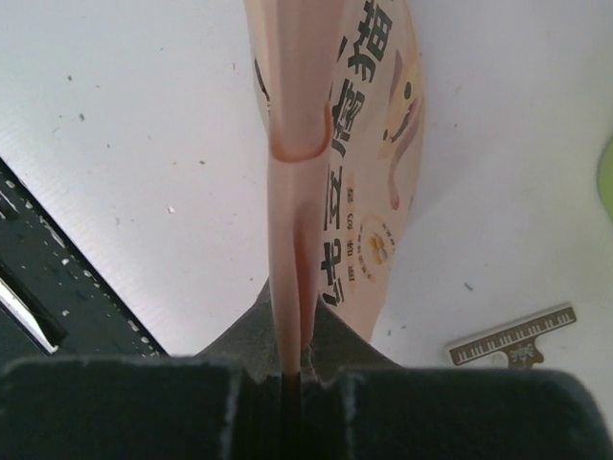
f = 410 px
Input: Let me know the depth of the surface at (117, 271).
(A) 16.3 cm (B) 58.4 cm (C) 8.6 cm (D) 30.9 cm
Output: D
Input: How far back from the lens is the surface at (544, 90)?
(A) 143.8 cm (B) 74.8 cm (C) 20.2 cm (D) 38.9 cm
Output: D
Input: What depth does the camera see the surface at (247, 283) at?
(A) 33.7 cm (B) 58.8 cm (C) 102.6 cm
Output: A
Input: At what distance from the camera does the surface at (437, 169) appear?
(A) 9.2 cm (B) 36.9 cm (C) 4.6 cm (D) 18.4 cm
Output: B
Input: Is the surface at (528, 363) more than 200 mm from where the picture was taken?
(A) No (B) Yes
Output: B
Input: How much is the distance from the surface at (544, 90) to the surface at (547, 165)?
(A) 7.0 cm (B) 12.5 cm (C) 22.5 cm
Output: A
